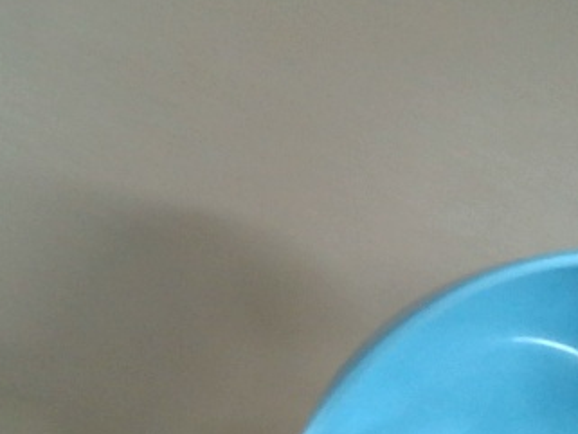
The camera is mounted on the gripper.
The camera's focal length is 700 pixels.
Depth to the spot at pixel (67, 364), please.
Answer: 309 millimeters
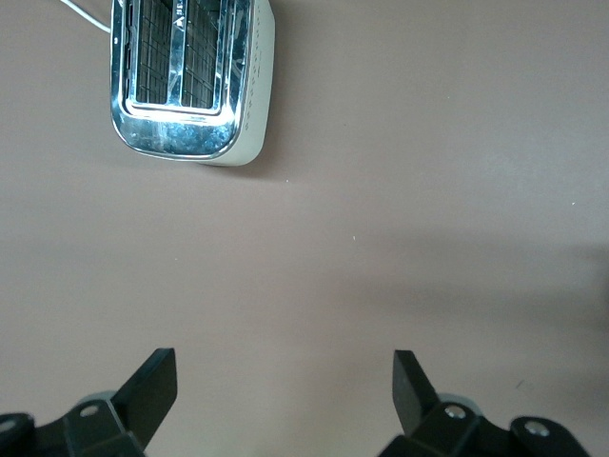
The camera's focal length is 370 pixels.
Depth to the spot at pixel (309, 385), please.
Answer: 636 millimeters
